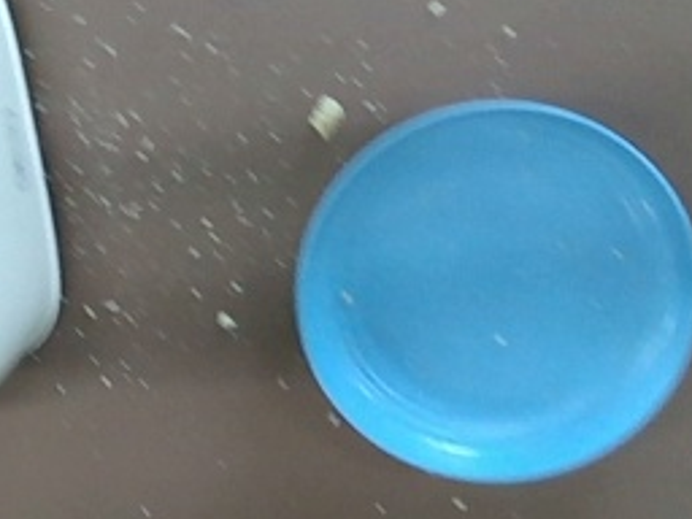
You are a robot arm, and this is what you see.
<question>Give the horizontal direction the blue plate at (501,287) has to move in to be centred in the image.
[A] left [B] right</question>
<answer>A</answer>
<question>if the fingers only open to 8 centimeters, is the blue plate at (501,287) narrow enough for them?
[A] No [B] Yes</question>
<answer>A</answer>
